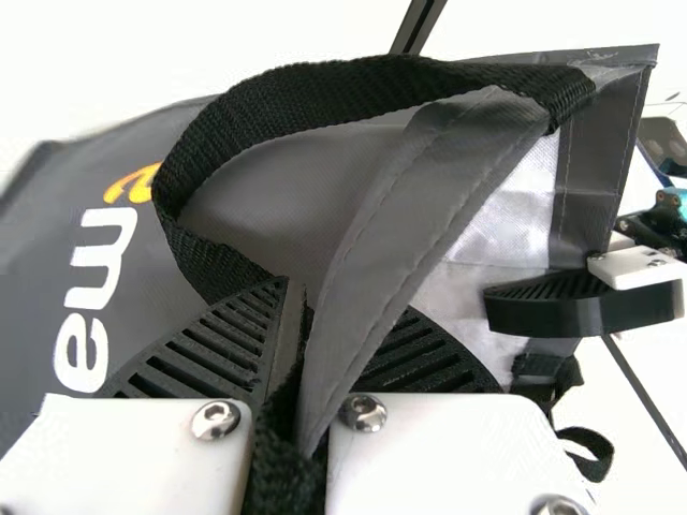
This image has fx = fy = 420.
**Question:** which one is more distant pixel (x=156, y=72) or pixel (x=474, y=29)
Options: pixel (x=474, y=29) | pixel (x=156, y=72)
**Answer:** pixel (x=474, y=29)

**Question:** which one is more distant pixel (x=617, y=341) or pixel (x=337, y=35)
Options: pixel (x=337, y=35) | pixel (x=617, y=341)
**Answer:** pixel (x=617, y=341)

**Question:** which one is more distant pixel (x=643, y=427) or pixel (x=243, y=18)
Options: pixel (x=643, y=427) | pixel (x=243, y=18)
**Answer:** pixel (x=643, y=427)

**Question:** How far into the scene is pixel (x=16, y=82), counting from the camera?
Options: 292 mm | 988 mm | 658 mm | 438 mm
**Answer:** 292 mm

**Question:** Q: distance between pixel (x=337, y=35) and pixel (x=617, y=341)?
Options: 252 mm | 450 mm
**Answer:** 450 mm

